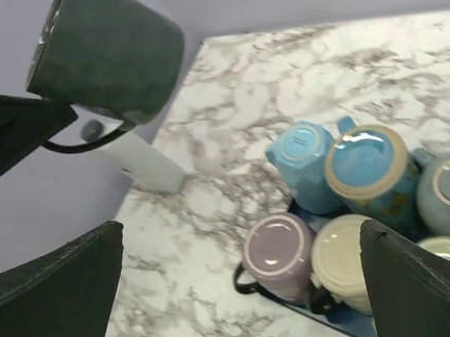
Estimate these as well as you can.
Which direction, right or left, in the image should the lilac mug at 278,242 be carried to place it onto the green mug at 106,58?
Left.
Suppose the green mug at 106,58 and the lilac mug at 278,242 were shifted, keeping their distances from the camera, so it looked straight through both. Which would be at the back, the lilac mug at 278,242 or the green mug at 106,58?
The lilac mug.
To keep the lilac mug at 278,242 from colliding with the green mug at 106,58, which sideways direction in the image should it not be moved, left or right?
Left.
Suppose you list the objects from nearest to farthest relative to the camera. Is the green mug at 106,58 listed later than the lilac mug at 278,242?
No.
